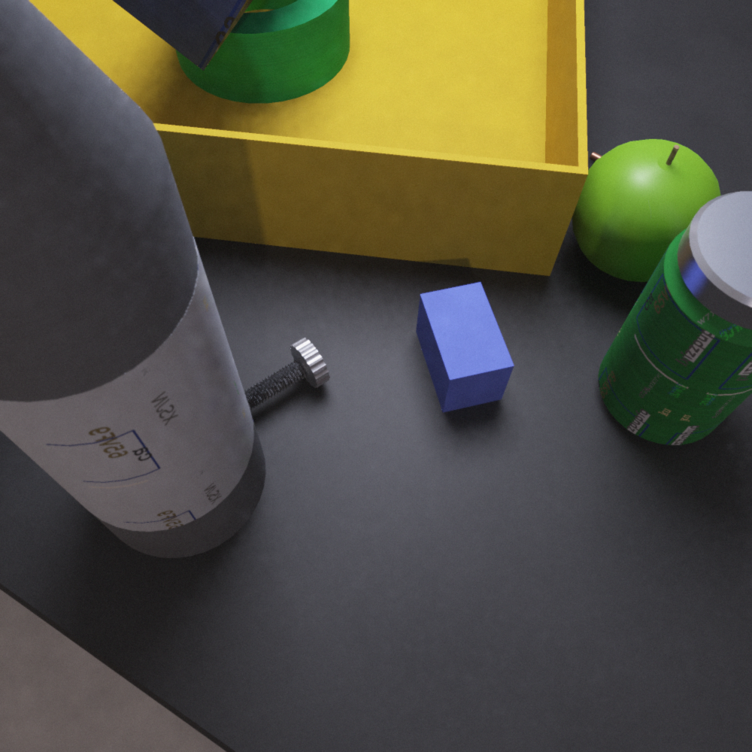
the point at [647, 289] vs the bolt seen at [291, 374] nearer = The point at [647, 289].
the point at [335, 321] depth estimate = 36 cm.
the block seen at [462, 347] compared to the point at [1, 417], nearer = The point at [1, 417].
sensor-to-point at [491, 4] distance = 49 cm.
